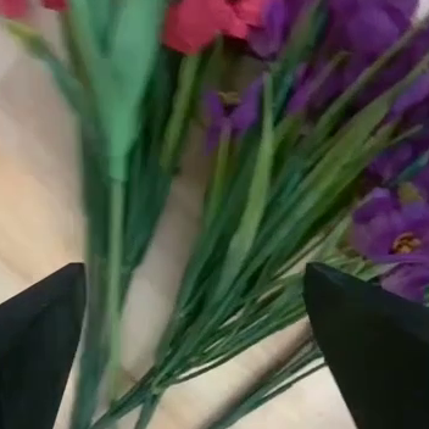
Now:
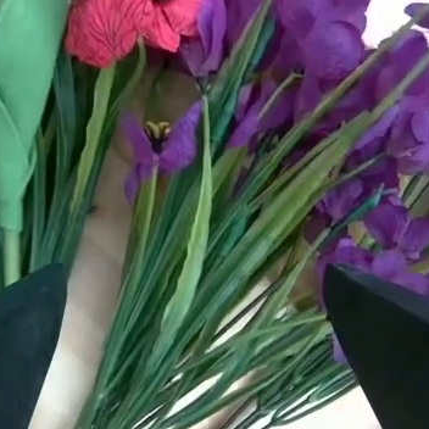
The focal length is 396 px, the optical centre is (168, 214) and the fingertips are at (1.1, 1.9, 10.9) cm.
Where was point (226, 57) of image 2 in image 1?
[285, 41]
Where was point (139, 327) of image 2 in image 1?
[212, 260]
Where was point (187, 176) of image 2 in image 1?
[252, 137]
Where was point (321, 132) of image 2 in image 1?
[365, 98]
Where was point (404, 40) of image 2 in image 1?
out of view
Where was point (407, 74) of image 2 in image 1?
out of view
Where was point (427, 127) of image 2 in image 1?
out of view
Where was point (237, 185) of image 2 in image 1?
[293, 142]
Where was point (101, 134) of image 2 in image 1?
[187, 104]
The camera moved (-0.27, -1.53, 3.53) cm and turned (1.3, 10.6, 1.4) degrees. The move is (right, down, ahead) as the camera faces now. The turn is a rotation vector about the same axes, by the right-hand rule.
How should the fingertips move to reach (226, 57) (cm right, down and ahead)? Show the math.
Same point in image 1: (285, 41)
Lens distortion: small
Corrected for the turn = (285, 41) rotated by (-1.3, -10.6, -1.4) degrees = (204, 56)
Shift in x = 204 - 226 = -22 px
Pixels from centre = 204 - 168 = 36 px
Depth = (focal length * move right - pixels from centre * move ahead) / shift = (396 * (-0.27) - 36 * 3.53) / (-22) = (-106.92 - 127.08) / (-22) = -234 / (-22) = 10.6 cm
Right of the camera = (x - centre x) * depth / focal length = (226 - 168) * 10.6 / 396 = 1.6 cm
Down from the camera = (y - centre y) * depth / focal length = (57 - 214) * 10.6 / 396 = -4.2 cm
Offset = (right, down, depth) - fingertips = (1.6, -4.2, 10.6) - (1.1, 1.9, 10.9) = (0.5, -6.1, -0.3) cm
Between the fingers? no
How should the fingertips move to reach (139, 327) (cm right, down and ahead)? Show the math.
Same point in image 1: (212, 260)
Lens distortion: small
Corrected for the turn = (212, 260) rotated by (-1.3, -10.6, -1.4) degrees = (140, 269)
Shift in y = 269 - 327 = -58 px
Pixels from centre = 269 - 214 = 55 px
Depth = (focal length * move down - pixels from centre * move ahead) / shift = (396 * (-1.53) - 55 * 3.53) / (-58) = (-605.88 - 194.15) / (-58) = -800.03 / (-58) = 13.8 cm
Right of the camera = (x - centre x) * depth / focal length = (139 - 168) * 13.8 / 396 = -1.0 cm
Down from the camera = (y - centre y) * depth / focal length = (327 - 214) * 13.8 / 396 = 3.9 cm
Offset = (right, down, depth) - fingertips = (-1.0, 3.9, 13.8) - (1.1, 1.9, 10.9) = (-2.1, 2.0, 2.9) cm
Between the fingers? no
